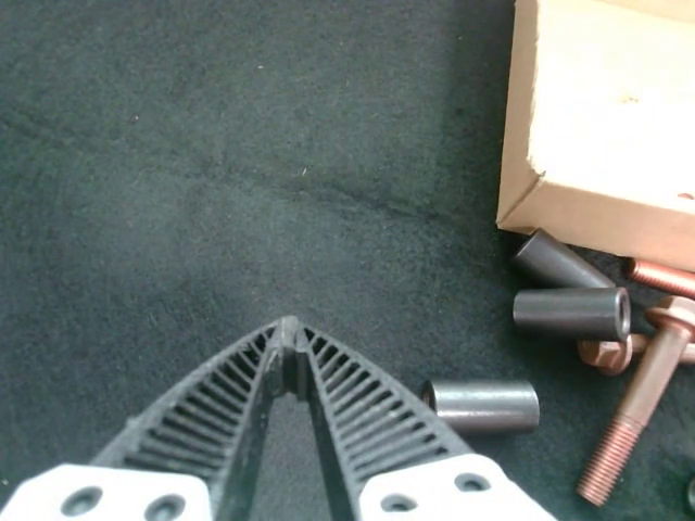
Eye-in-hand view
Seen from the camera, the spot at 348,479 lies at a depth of 3.2 inches.
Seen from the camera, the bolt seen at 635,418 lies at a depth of 6.8 inches.
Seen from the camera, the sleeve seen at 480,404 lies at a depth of 6.9 inches.
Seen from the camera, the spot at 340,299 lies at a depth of 8.0 inches.
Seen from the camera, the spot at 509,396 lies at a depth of 6.9 inches.
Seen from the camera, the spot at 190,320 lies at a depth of 7.7 inches.
